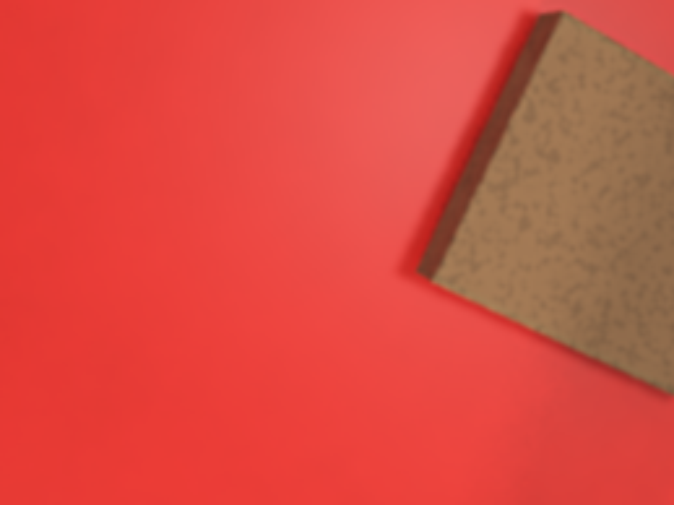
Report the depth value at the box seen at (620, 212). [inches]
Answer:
16.8 inches.
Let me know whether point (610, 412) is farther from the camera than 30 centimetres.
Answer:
Yes.
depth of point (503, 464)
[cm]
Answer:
45.8 centimetres.
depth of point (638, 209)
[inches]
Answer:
16.8 inches.
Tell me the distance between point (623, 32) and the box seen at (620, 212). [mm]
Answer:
71 millimetres.
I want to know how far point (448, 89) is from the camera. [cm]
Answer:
43.3 centimetres.
